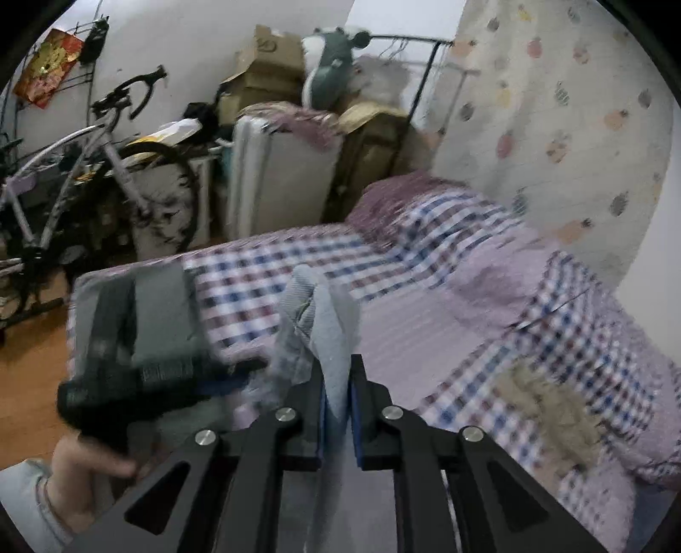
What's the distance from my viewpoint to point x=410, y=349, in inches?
20.4 inches
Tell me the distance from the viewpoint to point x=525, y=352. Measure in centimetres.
56.9 centimetres
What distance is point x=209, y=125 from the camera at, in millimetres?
1086 millimetres
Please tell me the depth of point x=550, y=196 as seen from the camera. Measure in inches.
30.6 inches
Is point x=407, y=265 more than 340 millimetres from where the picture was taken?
Yes
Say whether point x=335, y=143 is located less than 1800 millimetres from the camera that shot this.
Yes
